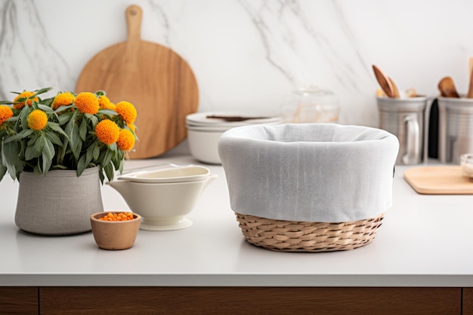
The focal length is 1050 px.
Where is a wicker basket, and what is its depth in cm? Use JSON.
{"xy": [308, 234], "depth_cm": 161.4}
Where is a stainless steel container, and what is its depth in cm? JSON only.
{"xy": [405, 125], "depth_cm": 231.5}
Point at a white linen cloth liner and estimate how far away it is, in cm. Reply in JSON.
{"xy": [309, 171], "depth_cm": 158.7}
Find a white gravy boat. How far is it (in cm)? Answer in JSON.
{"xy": [162, 201], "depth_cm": 172.0}
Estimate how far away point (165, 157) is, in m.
2.449
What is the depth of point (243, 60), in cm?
242.9
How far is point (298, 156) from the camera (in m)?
1.582
